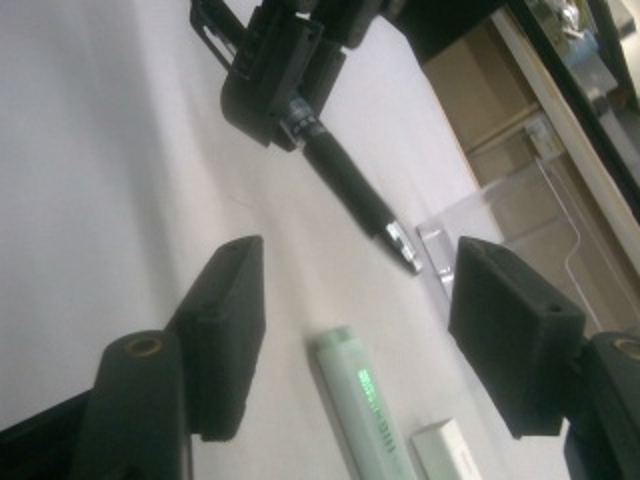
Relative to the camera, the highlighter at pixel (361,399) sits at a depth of 0.190m.
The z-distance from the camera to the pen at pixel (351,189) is 0.145m.
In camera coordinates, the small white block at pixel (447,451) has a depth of 0.211m.
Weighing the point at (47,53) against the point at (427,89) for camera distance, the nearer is the point at (47,53).
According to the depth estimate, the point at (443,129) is 0.536m from the camera.
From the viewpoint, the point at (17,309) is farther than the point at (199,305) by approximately 0.054m.
